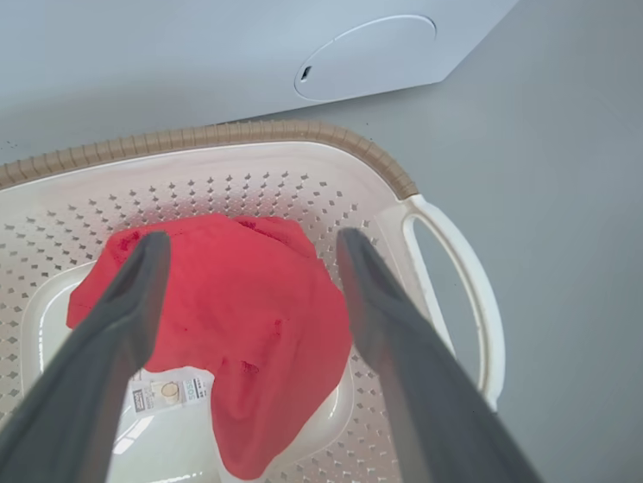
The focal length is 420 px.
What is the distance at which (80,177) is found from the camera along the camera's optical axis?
22.9 centimetres

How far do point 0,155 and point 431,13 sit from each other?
0.349 metres

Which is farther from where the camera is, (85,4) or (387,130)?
(387,130)

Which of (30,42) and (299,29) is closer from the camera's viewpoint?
(30,42)

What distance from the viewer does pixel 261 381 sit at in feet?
0.965

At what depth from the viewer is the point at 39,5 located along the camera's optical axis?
7.35 inches

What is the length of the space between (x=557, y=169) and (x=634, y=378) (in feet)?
0.687

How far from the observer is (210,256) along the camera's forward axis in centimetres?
29.7

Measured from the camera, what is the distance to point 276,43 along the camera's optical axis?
27.8 centimetres

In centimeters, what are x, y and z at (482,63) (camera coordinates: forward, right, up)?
(47.4, 17.2, 19.3)

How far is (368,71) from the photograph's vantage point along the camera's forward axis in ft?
1.153

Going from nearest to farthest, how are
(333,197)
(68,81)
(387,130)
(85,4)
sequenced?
(85,4)
(68,81)
(333,197)
(387,130)

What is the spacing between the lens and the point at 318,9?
25.7 centimetres

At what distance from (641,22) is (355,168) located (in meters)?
0.498

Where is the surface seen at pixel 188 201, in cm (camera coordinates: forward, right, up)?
(29.9, -9.7, 2.9)

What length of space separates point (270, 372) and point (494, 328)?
0.466ft

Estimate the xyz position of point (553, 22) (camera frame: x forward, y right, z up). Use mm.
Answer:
(511, 268, 254)

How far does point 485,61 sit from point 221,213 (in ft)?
1.126

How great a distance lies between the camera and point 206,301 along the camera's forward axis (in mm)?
291

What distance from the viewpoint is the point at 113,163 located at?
229mm

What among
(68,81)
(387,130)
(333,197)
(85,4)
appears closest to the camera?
(85,4)

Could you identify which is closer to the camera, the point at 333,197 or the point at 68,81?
the point at 68,81

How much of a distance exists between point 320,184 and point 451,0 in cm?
15.0
